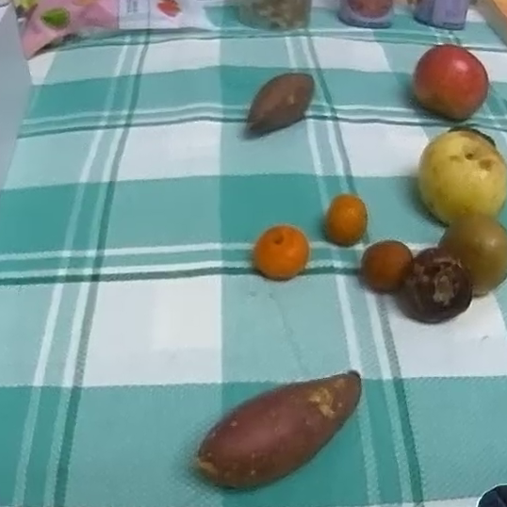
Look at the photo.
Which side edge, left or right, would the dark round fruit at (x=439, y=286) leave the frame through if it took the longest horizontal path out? left
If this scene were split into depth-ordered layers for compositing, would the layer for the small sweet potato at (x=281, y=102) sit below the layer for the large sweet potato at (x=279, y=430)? yes
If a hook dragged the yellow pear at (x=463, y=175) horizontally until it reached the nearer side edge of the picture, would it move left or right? right
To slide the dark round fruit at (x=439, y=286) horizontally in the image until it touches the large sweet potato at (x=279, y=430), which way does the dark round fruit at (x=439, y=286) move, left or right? left
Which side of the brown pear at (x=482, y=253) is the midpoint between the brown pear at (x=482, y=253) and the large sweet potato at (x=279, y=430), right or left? left
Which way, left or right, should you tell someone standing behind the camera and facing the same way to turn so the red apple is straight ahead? right
